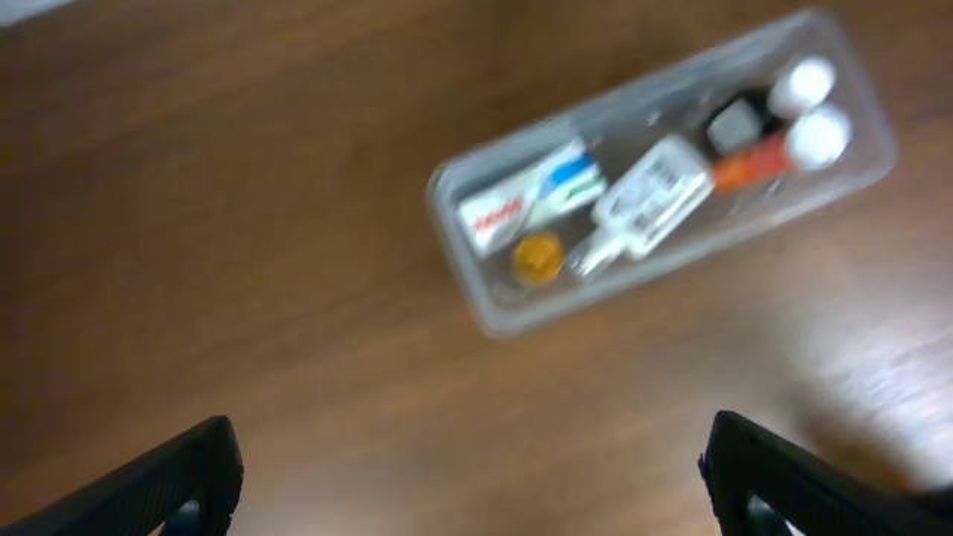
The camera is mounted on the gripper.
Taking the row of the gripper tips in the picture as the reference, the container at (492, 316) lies above it.
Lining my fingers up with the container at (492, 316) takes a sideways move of 0.014 metres to the right.
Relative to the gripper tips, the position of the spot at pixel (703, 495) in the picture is lower.
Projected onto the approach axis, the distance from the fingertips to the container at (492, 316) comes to 0.311 metres.
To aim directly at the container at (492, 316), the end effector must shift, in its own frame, down.
